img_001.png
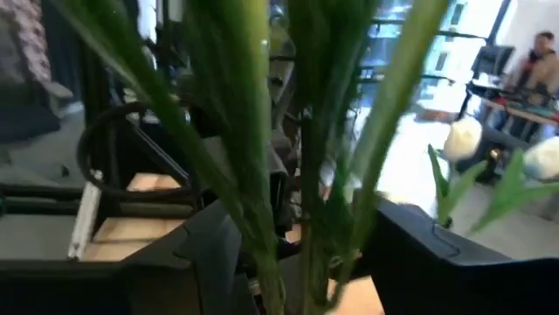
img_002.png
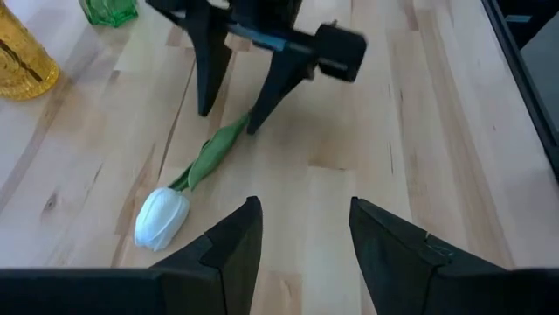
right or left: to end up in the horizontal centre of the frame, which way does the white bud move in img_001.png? Left.
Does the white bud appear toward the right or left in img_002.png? Left.
